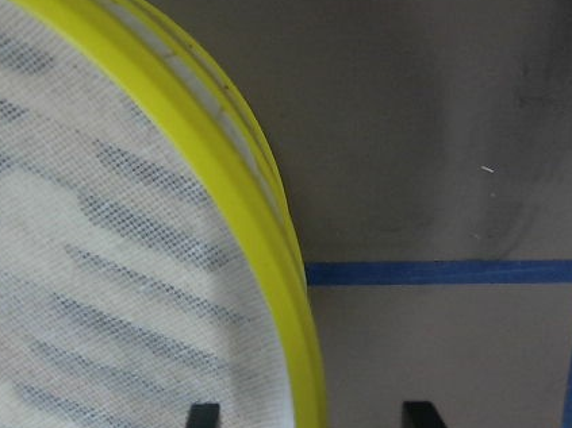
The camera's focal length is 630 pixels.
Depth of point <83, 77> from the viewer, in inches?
5.4

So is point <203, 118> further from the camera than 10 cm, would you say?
Yes.

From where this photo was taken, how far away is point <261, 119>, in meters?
0.232

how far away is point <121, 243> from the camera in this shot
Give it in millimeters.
153

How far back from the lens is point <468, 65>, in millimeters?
230

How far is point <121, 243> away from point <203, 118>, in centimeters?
4.6

